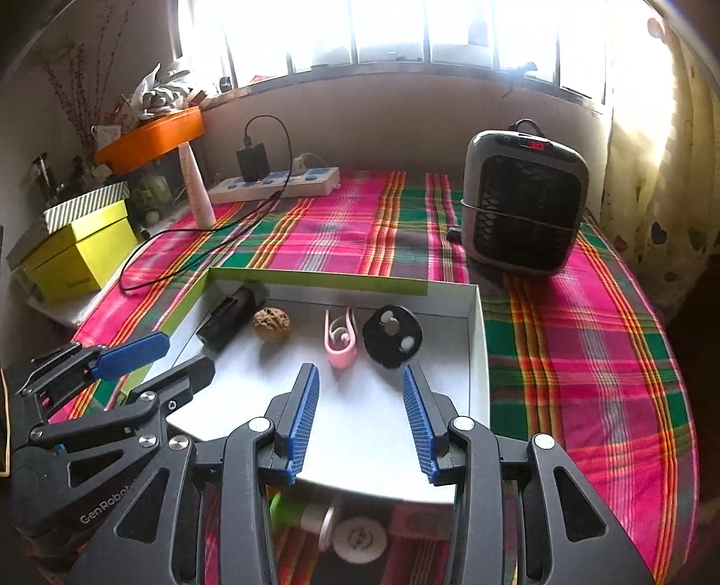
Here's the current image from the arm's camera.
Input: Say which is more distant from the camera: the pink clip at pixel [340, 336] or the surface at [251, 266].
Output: the surface at [251, 266]
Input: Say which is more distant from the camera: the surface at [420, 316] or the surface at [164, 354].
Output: the surface at [420, 316]
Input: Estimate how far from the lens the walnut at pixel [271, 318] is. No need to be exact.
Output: 201 mm
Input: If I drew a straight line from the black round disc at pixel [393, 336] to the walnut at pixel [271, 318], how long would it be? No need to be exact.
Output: 91 mm
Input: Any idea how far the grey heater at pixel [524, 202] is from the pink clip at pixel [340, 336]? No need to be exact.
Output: 188 mm
